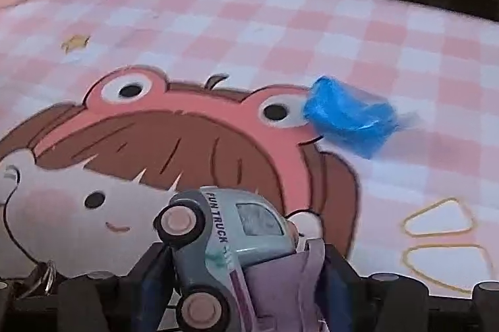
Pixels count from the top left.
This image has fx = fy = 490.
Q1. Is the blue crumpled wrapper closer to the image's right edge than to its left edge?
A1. yes

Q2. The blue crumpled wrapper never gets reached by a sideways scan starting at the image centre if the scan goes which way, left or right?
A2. left

